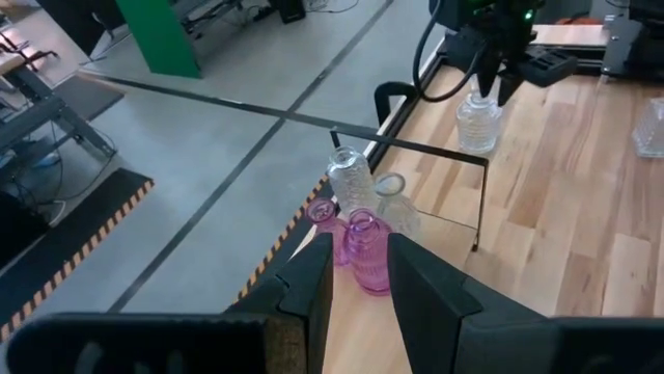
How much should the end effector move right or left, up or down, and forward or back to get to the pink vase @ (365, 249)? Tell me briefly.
Looks like 2.4 centimetres right, 13.3 centimetres down and 23.0 centimetres forward.
